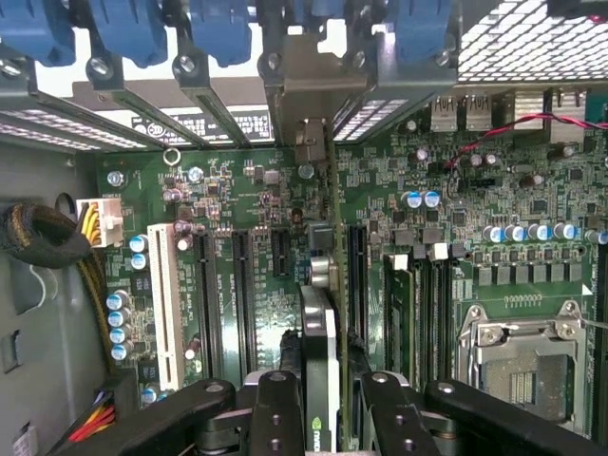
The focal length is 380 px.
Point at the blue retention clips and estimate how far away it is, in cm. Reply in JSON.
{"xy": [218, 28], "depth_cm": 7.5}
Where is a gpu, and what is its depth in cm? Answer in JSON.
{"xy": [317, 355], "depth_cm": 13.2}
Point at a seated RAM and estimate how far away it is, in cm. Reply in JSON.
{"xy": [405, 313], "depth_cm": 18.2}
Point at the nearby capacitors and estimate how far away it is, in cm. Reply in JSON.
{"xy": [116, 323], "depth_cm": 19.5}
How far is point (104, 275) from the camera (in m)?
0.20
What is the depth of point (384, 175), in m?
0.20
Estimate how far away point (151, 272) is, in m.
0.19
